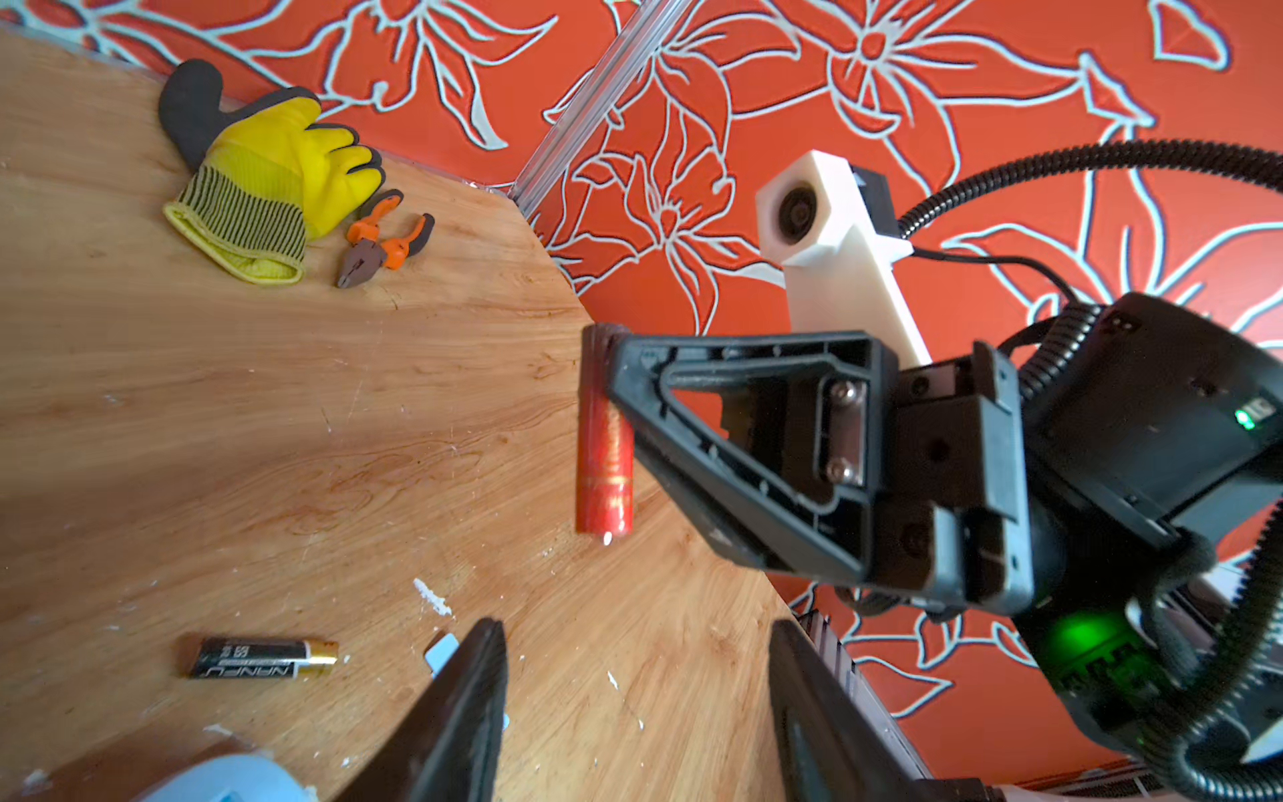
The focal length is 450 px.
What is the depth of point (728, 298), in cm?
62.7
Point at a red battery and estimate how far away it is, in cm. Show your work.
Location: (603, 477)
Endpoints: (579, 434), (633, 434)
Size in pixels = 633 − 579 = 54 px
Physical size ≈ 1.4 cm
Depth = focal length × physical size ÷ size in pixels = 450 × 1.4 ÷ 54 = 11.7 cm
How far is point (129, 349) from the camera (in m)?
0.227
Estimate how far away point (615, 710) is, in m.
0.309
